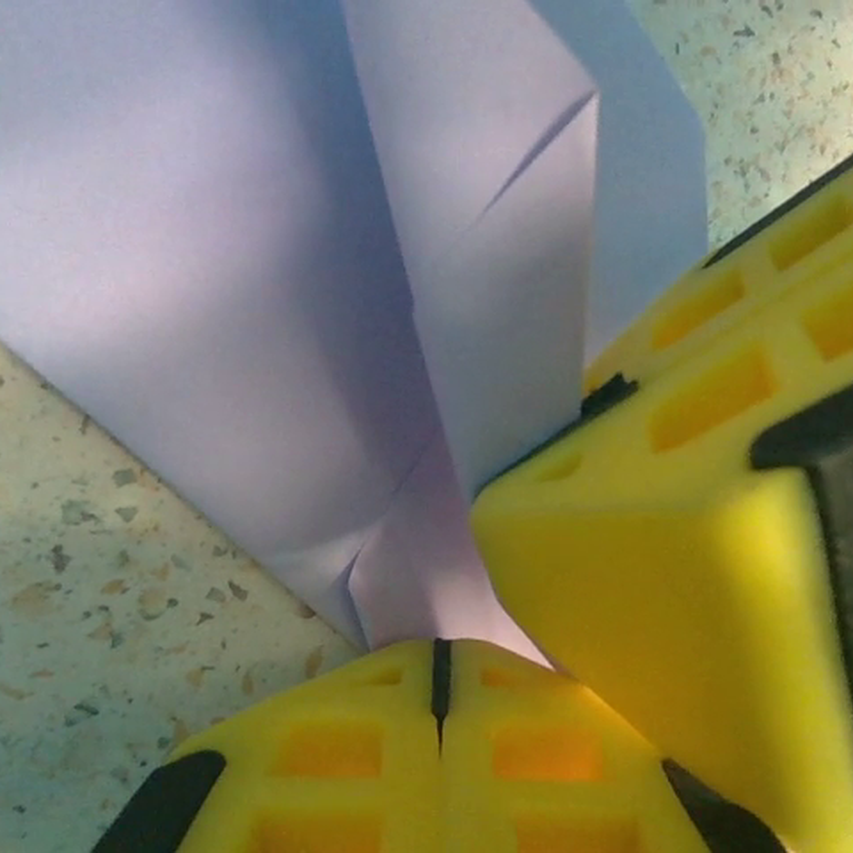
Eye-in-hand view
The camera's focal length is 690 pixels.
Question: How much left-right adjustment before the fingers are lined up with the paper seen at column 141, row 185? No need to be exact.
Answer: Left 3 cm.

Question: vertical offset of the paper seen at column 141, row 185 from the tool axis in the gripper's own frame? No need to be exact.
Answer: Up 6 cm.

